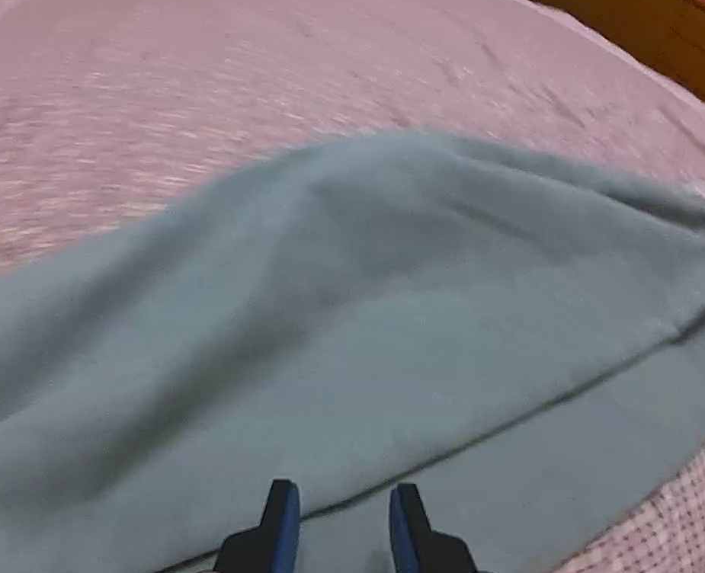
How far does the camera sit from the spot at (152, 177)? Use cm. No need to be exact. 22 centimetres.
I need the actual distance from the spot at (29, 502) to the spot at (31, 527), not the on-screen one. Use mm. 8 millimetres.
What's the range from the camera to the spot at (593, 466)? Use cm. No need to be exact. 15 centimetres.
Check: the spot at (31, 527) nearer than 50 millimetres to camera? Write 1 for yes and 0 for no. 0
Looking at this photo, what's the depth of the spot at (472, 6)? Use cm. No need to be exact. 66 centimetres.
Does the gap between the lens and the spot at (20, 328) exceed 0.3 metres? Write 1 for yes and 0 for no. 0
